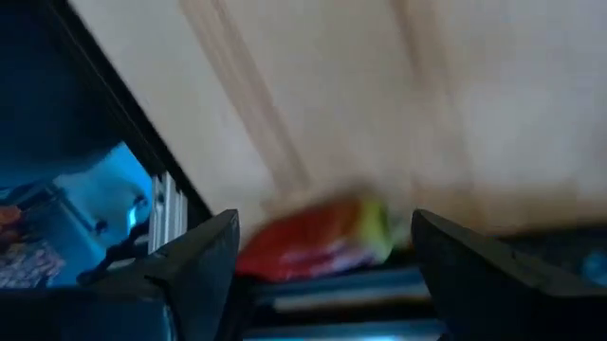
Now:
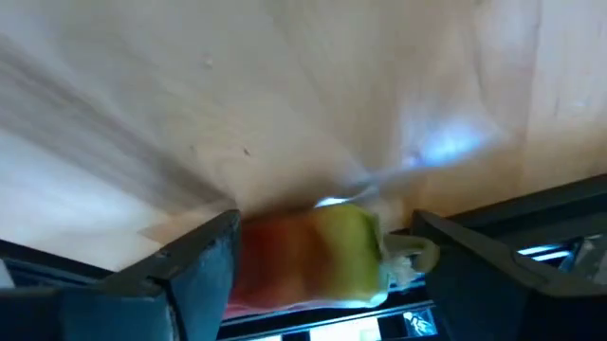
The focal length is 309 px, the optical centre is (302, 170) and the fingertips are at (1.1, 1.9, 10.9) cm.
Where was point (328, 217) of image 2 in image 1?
[363, 204]
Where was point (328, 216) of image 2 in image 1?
[363, 203]
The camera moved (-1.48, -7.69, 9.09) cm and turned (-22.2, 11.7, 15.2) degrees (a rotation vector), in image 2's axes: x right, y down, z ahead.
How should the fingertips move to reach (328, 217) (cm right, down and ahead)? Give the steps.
Same point in image 1: (363, 204)
Lens distortion: small
Corrected for the turn = (363, 204) rotated by (22.2, -11.7, -15.2) degrees = (291, 74)
Shift in y = 74 - 217 = -143 px
Pixels from centre = 74 - 170 = -96 px
Depth = (focal length * move down - pixels from centre * move ahead) / shift = (309 * (-7.69) - (-96) * 9.09) / (-143) = (-2376.21 - (-872.64)) / (-143) = -1503.57 / (-143) = 10.5 cm
Right of the camera = (x - centre x) * depth / focal length = (328 - 302) * 10.5 / 309 = 0.9 cm
Down from the camera = (y - centre y) * depth / focal length = (217 - 170) * 10.5 / 309 = 1.6 cm
Offset = (right, down, depth) - fingertips = (0.9, 1.6, 10.5) - (1.1, 1.9, 10.9) = (-0.2, -0.3, -0.4) cm
Between the fingers? yes
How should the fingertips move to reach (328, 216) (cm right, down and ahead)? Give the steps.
Same point in image 1: (363, 203)
Lens distortion: small
Corrected for the turn = (363, 203) rotated by (22.2, -11.7, -15.2) degrees = (291, 73)
Shift in y = 73 - 216 = -143 px
Pixels from centre = 73 - 170 = -97 px
Depth = (focal length * move down - pixels from centre * move ahead) / shift = (309 * (-7.69) - (-97) * 9.09) / (-143) = (-2376.21 - (-881.73)) / (-143) = -1494.48 / (-143) = 10.5 cm
Right of the camera = (x - centre x) * depth / focal length = (328 - 302) * 10.5 / 309 = 0.9 cm
Down from the camera = (y - centre y) * depth / focal length = (216 - 170) * 10.5 / 309 = 1.6 cm
Offset = (right, down, depth) - fingertips = (0.9, 1.6, 10.5) - (1.1, 1.9, 10.9) = (-0.2, -0.3, -0.4) cm
Between the fingers? yes
